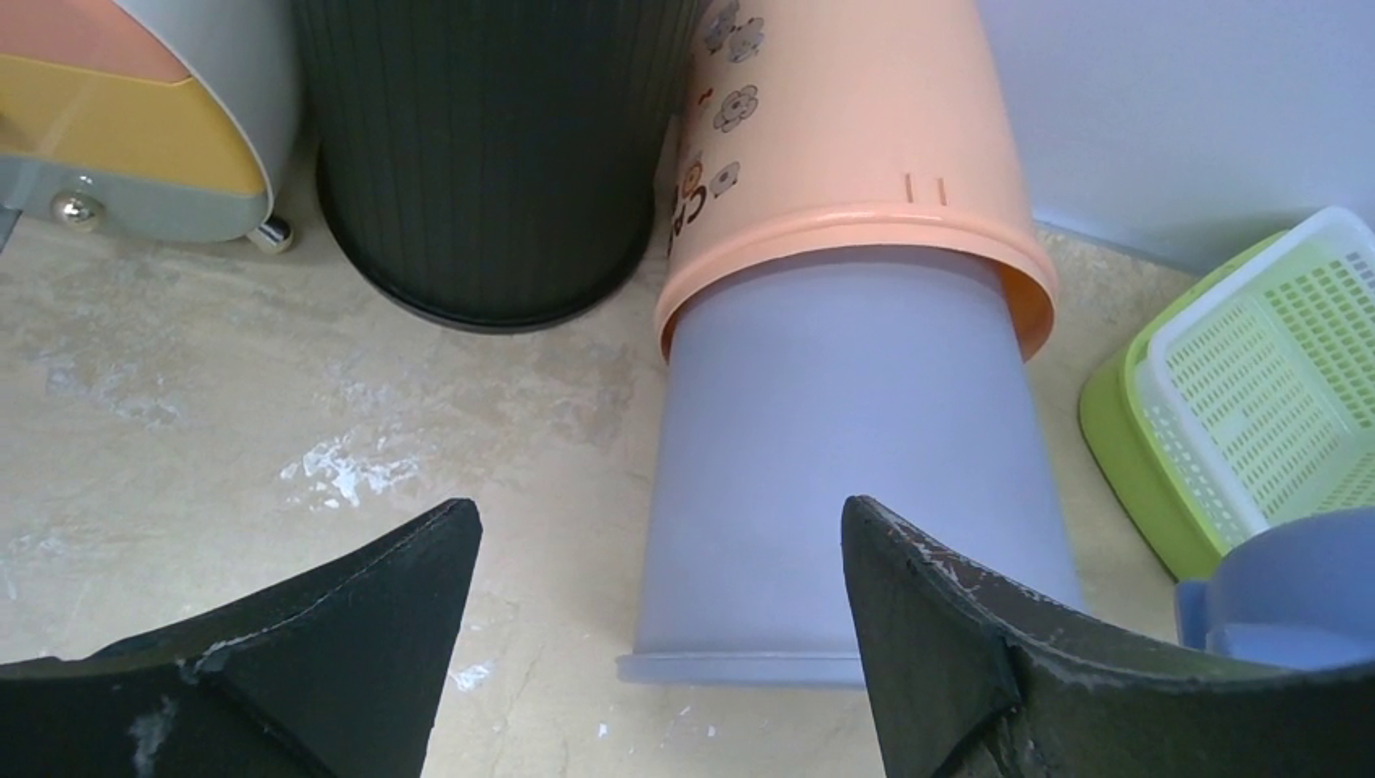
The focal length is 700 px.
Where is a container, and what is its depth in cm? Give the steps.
Position in the image: (847, 376)
Opposite edges: (764, 265), (862, 686)
Size in the image = √((862 - 764)² + (686 - 265)²) = 432 px
Physical size ≈ 19.6 cm
Distance from the camera = focal length × physical size / size in the image = 700 × 19.6 / 432 = 31.8 cm
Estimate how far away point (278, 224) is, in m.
0.451
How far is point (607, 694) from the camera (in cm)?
44.4
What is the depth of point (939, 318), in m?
0.330
